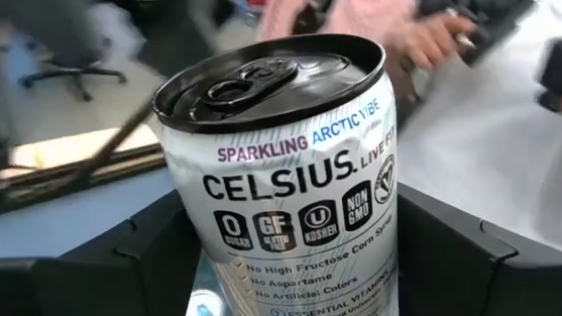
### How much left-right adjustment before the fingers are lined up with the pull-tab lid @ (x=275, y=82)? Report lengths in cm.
Left by 0.7 centimetres

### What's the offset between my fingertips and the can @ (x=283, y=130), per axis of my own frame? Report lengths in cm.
Left by 0.6 centimetres, up by 3.5 centimetres, back by 3.7 centimetres

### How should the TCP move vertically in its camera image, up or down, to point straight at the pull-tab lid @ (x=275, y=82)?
Up

